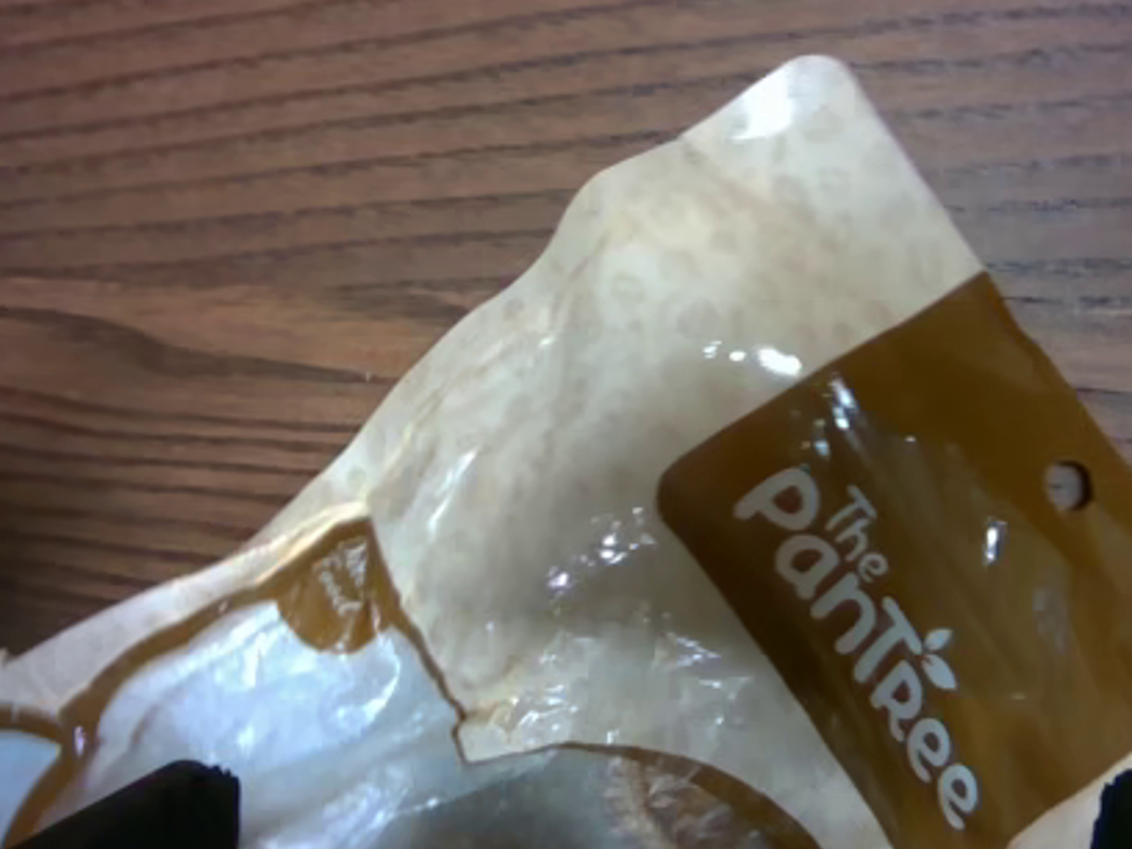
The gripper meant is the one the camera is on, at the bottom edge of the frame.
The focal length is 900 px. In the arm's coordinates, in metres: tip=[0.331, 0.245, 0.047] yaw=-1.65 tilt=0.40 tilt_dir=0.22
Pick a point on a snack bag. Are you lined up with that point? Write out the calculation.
Snack bag: pixel (672, 678)
Going straight down, the gripper lands at: (707, 686)
Offset right in the picture ≈ -0.006 m
Offset up in the picture ≈ 0.001 m
Picture right, in the arm's axes = (cos(yaw), sin(yaw)) = (cos(-1.65), sin(-1.65)) = (-0.079, -0.997)
Picture up, in the arm's axes = (-sin(yaw), cos(yaw)) = (0.997, -0.079)
Move = offset right * picture right + offset up * picture up = -0.006 * (-0.079, -0.997) + 0.001 * (0.997, -0.079) = (0.001, 0.006) m
New position = tip + move = (0.331, 0.245) + (0.001, 0.006) = (0.332, 0.251) m
Length of the move = sqrt(0.001^2 + 0.006^2) = 0.006 m
Lined up (within 0.02 m)? 0.006 < 0.02, so yes
